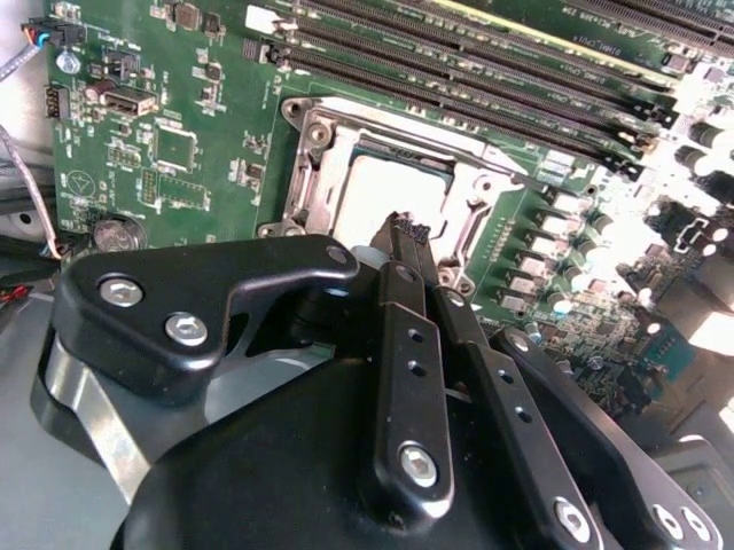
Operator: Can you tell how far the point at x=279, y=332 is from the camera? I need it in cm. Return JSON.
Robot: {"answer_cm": 10.7}
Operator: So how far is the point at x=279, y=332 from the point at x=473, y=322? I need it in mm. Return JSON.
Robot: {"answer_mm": 50}
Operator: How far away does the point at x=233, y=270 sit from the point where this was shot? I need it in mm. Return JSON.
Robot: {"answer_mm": 90}
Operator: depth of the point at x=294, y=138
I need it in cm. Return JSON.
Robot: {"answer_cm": 18.3}
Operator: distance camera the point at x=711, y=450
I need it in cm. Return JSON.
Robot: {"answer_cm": 19.1}
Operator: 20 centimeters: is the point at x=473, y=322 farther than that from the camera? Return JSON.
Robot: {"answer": false}
